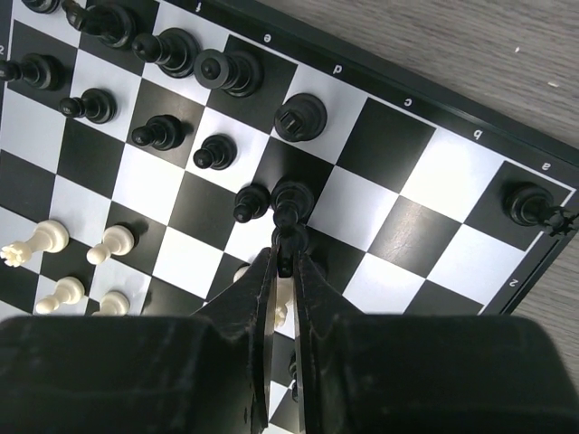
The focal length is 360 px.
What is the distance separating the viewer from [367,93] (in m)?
0.14

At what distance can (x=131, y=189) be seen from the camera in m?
0.17

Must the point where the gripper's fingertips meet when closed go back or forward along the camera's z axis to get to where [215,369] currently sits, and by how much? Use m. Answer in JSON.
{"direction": "back", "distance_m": 0.100}

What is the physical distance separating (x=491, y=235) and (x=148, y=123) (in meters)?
0.16

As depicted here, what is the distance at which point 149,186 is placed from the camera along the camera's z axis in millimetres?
172

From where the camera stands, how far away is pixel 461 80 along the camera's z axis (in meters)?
0.15

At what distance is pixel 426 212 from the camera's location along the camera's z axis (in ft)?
0.52

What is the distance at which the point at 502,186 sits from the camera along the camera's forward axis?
0.15 meters

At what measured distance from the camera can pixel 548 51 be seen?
145mm

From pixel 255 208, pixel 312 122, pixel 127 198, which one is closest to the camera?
pixel 312 122

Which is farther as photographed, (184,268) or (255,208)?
(184,268)

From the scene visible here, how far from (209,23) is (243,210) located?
3.08 inches

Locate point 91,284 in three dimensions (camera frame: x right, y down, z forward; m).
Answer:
(-0.112, 0.038, 0.198)

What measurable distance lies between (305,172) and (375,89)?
4.5cm

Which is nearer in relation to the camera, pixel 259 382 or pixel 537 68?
pixel 259 382

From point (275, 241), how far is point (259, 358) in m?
0.09

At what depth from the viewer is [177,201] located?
17.3 cm

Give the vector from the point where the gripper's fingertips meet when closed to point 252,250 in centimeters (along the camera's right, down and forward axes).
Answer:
(-1.6, -0.1, 2.6)

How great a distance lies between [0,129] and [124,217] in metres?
0.07

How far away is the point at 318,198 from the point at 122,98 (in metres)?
0.10

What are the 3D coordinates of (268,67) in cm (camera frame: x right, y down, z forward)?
(-0.9, -6.2, 14.6)

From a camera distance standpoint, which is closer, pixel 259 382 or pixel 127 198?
pixel 259 382

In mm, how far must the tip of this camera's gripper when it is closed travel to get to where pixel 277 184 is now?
35

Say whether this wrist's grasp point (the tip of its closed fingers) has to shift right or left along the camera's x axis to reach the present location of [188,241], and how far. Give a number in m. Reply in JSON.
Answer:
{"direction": "left", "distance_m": 0.049}

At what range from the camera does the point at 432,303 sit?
17.2cm

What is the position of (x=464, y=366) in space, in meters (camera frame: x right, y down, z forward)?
(0.015, 0.013, 0.031)

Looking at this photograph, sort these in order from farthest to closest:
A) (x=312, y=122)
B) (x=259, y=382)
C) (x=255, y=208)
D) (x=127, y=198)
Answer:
(x=127, y=198), (x=255, y=208), (x=312, y=122), (x=259, y=382)
